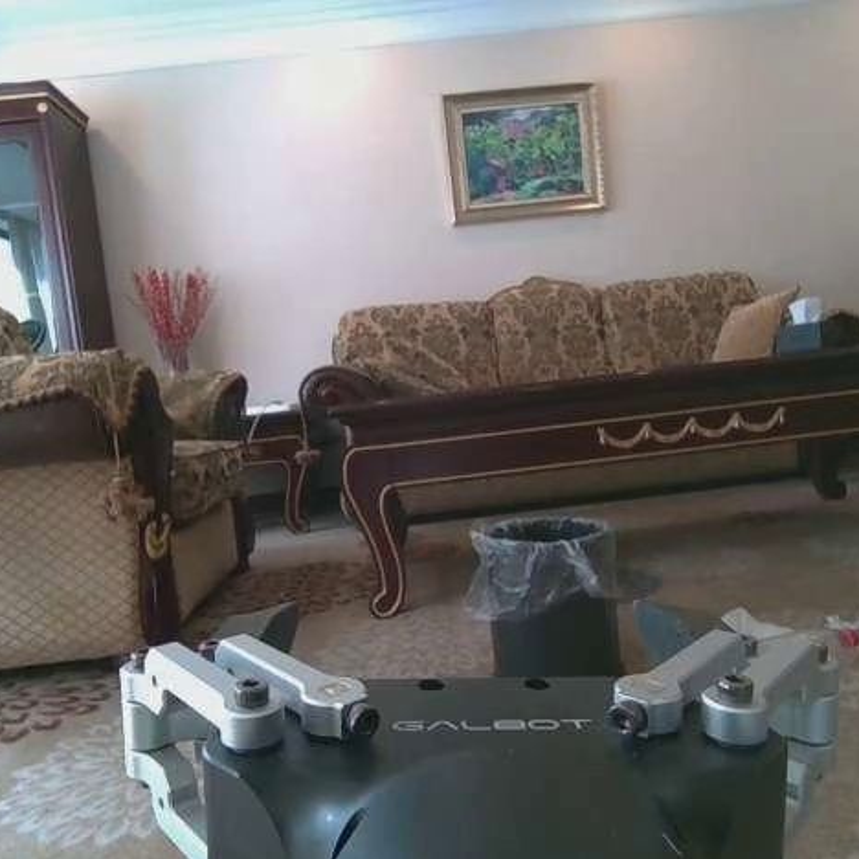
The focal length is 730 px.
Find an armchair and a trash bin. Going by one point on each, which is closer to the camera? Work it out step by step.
Armchair: pixel (30, 518), depth: about 145.3 cm
Trash bin: pixel (544, 588), depth: about 113.9 cm
Depths: 113.9 < 145.3
Closer to the camera: trash bin
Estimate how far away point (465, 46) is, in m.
3.679
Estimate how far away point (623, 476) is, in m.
2.850
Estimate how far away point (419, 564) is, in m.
2.218
